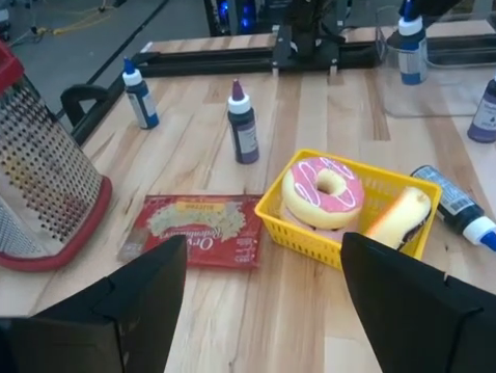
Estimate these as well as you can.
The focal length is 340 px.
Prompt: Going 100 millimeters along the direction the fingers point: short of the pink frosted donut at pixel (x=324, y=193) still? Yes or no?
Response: Yes.

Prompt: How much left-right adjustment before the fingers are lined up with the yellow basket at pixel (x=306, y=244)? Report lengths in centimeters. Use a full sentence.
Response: Lining my fingers up with the yellow basket at pixel (x=306, y=244) takes a sideways move of 5.7 centimeters to the right.

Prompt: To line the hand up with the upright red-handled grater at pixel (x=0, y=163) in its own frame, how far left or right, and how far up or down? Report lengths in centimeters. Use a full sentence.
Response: Move the gripper 23.2 centimeters to the left and 2.8 centimeters down.

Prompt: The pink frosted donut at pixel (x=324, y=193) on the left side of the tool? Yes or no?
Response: No.

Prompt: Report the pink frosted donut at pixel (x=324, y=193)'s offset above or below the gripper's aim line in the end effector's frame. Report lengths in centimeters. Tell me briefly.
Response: It's 6.2 centimeters down in the gripper's frame.

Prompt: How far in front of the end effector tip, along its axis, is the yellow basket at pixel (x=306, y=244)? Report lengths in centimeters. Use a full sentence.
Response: Measured along the approach axis, the fingertips are short of the yellow basket at pixel (x=306, y=244) by 19.8 centimeters.

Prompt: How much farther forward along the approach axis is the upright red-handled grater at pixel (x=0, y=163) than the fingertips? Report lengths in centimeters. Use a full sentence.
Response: Only counting the approach direction, the upright red-handled grater at pixel (x=0, y=163) is forward of the fingertip plane by 20.2 centimeters.

